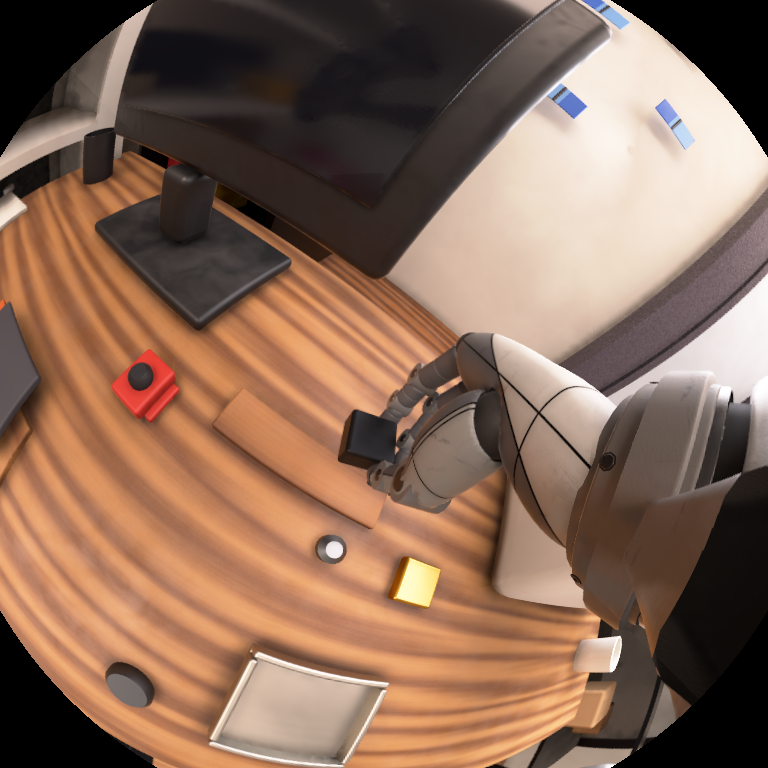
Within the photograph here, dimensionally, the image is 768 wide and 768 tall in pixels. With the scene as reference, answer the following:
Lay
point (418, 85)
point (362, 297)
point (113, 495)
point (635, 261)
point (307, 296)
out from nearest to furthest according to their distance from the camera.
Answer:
point (418, 85) → point (113, 495) → point (307, 296) → point (362, 297) → point (635, 261)

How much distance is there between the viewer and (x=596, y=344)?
0.785m

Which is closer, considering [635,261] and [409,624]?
[409,624]

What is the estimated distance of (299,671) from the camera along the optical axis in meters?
0.116

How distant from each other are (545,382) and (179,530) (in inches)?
10.03

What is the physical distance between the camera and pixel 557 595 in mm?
188

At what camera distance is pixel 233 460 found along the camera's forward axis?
0.205 m

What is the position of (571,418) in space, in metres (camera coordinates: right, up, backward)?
(0.045, -0.008, -0.053)

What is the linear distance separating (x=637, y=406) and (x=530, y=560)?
30.2 cm

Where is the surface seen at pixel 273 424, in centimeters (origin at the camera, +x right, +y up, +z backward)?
(-10.2, -3.7, -23.2)

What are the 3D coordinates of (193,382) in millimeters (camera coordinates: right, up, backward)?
(-183, 1, -213)

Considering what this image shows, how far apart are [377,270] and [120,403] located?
26.5cm

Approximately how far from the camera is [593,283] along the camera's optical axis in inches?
27.89

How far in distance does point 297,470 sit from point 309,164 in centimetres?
25.8

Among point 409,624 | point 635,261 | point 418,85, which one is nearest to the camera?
point 418,85

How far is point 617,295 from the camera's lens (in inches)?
27.02

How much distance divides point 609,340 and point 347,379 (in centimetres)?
97.0

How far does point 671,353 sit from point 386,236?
3.735 ft

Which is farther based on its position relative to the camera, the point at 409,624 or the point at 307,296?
the point at 307,296

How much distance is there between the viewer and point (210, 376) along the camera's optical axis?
226 millimetres

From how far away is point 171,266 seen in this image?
0.227 metres

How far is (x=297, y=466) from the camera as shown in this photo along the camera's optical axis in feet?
0.740

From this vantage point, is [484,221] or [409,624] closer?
[409,624]
